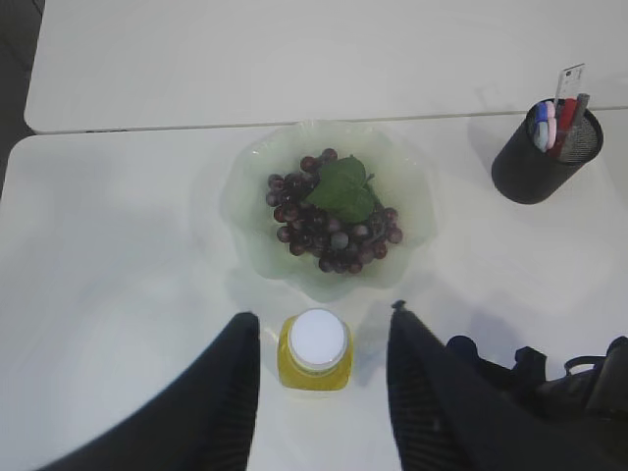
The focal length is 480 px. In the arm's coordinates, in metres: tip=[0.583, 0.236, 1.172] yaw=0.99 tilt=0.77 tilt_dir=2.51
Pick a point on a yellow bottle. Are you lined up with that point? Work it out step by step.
Yellow bottle: pixel (315, 353)
Going straight down, the gripper lands at: (297, 408)
Offset right in the picture: about 0.009 m
Offset up in the picture: about 0.027 m
Picture right, in the arm's axes = (cos(yaw), sin(yaw)) = (cos(0.99), sin(0.99)) = (0.549, 0.836)
Picture up, in the arm's axes = (-sin(yaw), cos(yaw)) = (-0.836, 0.549)
Move = offset right * picture right + offset up * picture up = 0.009 * (0.549, 0.836) + 0.027 * (-0.836, 0.549) = (-0.018, 0.022) m
Target = tip + move = (0.583, 0.236) + (-0.018, 0.022) = (0.565, 0.258) m
Distance to move = sqrt((-0.018)^2 + 0.022^2) = 0.028 m
Lined up (within 0.02 m)? 0.028 >= 0.02, so no
